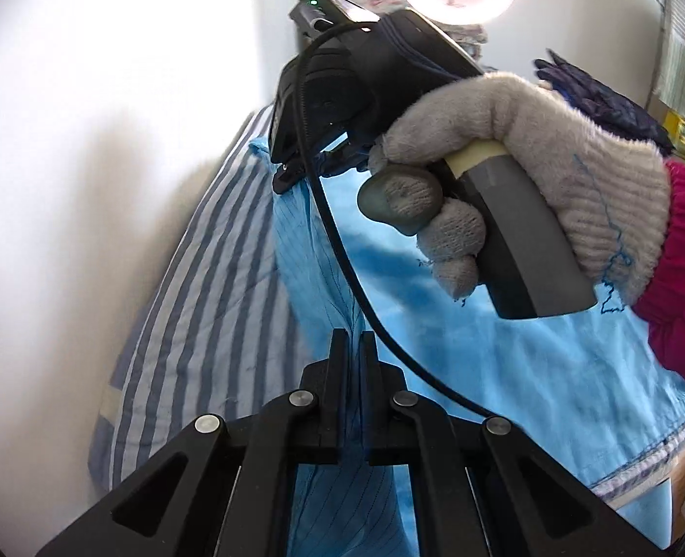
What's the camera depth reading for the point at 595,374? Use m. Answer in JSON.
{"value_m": 0.176}
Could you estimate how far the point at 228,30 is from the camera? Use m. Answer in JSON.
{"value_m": 0.374}
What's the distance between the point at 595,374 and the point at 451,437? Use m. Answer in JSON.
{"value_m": 0.218}
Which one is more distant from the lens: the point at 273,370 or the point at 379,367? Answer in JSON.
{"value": "point at 273,370"}
